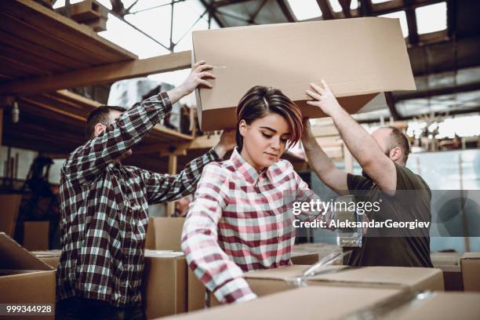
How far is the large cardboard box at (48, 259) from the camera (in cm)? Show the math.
Edge pixels: (30, 251), (59, 258)
Physical size ≈ 15.8 cm
Apparent size = sqrt((59 - 30)^2 + (258 - 251)^2) = 30 px
Focal length ≈ 410 px
Depth = focal length * physical size / apparent size = 410 * 15.8 / 30 = 215.9 cm
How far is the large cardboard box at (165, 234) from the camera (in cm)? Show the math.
Edge pixels: (146, 233), (181, 233)
Physical size ≈ 30.1 cm
Apparent size = 181 - 146 = 35 px
Depth = focal length * physical size / apparent size = 410 * 30.1 / 35 = 352.6 cm
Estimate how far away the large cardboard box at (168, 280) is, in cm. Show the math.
Edge pixels: (165, 250), (165, 316)
Physical size ≈ 32.0 cm
Apparent size = 316 - 250 = 66 px
Depth = focal length * physical size / apparent size = 410 * 32.0 / 66 = 198.8 cm
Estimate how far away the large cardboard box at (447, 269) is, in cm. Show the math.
Edge pixels: (447, 252), (447, 290)
Physical size ≈ 20.3 cm
Apparent size = 290 - 252 = 38 px
Depth = focal length * physical size / apparent size = 410 * 20.3 / 38 = 219.0 cm
